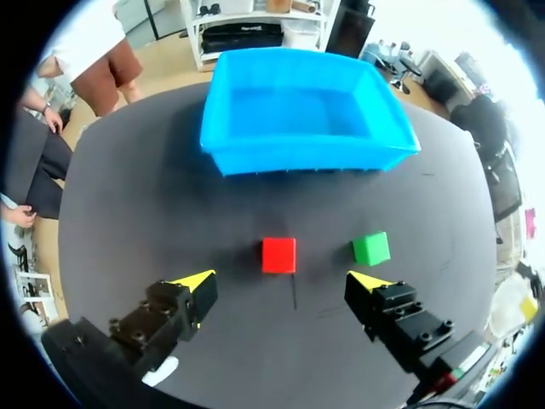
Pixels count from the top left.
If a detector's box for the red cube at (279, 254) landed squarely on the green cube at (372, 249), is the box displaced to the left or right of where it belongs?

right

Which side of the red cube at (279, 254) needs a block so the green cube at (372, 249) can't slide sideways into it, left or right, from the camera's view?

right

